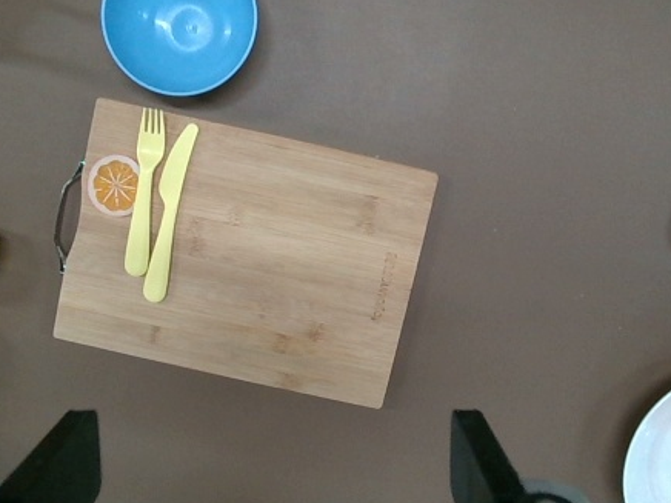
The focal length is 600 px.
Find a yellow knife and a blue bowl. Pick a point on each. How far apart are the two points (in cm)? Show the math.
Yellow knife: at (171, 183), depth ≈ 55.6 cm
Blue bowl: at (177, 5), depth ≈ 54.3 cm
Difference across the image ≈ 16.3 cm
Depth difference = 55.6 - 54.3 = 1.3 cm
Straight-line distance = sqrt(difference across the image^2 + depth difference^2) = sqrt(16.3^2 + 1.3^2) = 16.4 cm
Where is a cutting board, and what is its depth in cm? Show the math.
Location: (297, 245)
Edge pixels: (79, 218), (410, 292)
Apparent span = sqrt((410 - 79)^2 + (292 - 218)^2) = 339 px
Actual span ≈ 32.1 cm
Distance = focal length * actual span / apparent span = 600 * 32.1 / 339 = 56.8 cm
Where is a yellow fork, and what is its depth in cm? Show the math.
Location: (150, 151)
Edge pixels: (137, 276), (154, 109)
Apparent span = sqrt((154 - 137)^2 + (276 - 109)^2) = 168 px
Actual span ≈ 15.8 cm
Distance = focal length * actual span / apparent span = 600 * 15.8 / 168 = 56.4 cm
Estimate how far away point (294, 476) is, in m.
0.60
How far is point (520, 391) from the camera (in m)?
0.59
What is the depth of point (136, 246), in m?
0.56
